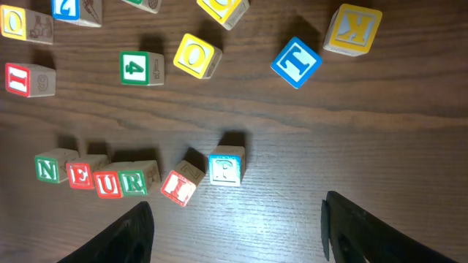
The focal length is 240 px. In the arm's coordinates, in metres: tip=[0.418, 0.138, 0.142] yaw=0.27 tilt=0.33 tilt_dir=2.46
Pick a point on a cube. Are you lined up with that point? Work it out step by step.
Cube: pixel (197, 58)
Where the gripper would land: (262, 142)
Error right in the image: about -0.054 m
Error up in the image: about 0.078 m
Image right, in the arm's axes = (cos(yaw), sin(yaw)) = (cos(0.27), sin(0.27)) = (0.964, 0.267)
Image up, in the arm's axes = (-sin(yaw), cos(yaw)) = (-0.267, 0.964)
Move = error right * image right + error up * image up = -0.054 * (0.964, 0.267) + 0.078 * (-0.267, 0.964) = (-0.073, 0.061) m
Goal = tip + move = (0.418, 0.138) + (-0.073, 0.061) = (0.345, 0.199) m
Length of the move = sqrt((-0.073)^2 + 0.061^2) = 0.095 m
Lined up (within 0.02 m)? 0.095 >= 0.02, so no
